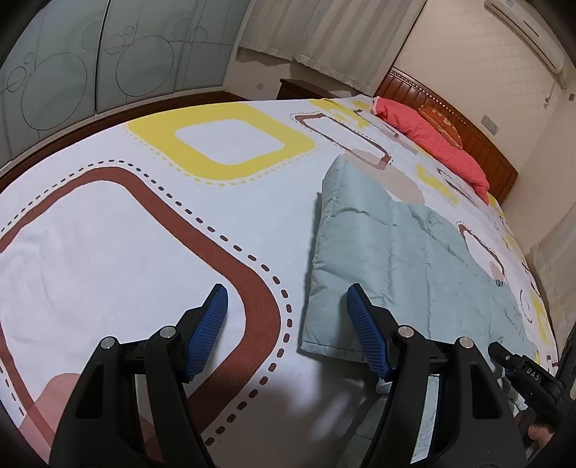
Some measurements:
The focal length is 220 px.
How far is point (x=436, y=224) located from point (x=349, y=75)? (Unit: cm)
It's about 163.2 cm.
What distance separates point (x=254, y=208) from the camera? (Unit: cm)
Depth: 20.2 cm.
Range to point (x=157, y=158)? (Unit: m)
Its depth is about 0.196 m.
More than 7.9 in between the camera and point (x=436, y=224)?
Yep
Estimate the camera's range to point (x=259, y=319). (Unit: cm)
Approximately 13.6 cm.
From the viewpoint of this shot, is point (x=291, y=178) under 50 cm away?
Yep
